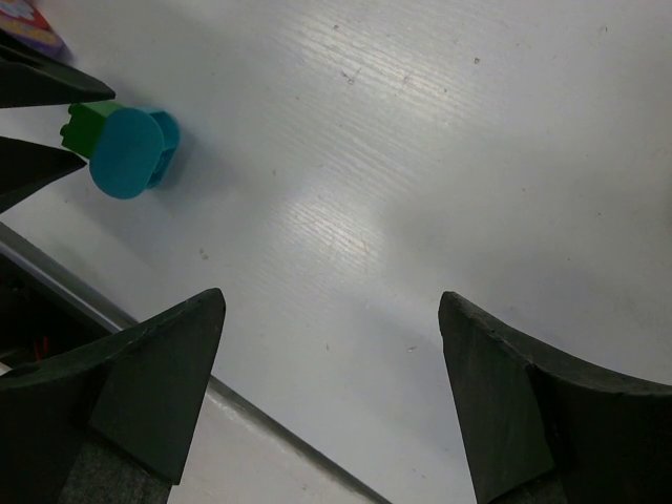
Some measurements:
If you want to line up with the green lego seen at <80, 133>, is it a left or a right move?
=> left
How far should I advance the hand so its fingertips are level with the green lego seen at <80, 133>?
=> 14.2cm
